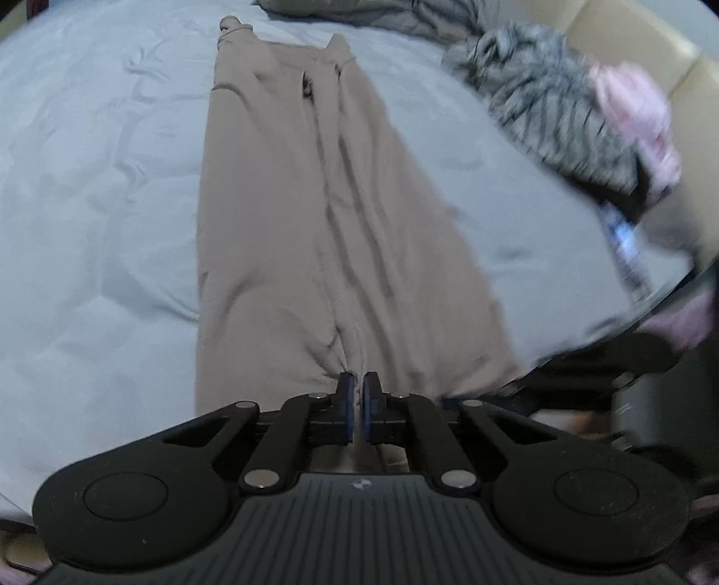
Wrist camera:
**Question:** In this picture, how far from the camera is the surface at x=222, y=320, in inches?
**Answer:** Somewhere near 6.4 inches.

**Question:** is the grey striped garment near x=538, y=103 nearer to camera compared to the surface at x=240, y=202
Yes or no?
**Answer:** No.

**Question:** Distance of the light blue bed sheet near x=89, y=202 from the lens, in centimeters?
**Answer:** It's about 17.5 centimeters away.

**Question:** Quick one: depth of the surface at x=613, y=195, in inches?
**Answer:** The depth is 15.3 inches.

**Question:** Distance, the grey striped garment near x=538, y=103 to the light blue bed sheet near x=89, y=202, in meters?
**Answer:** Close to 0.569 meters.

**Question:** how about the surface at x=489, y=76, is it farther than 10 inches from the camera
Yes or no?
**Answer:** Yes.

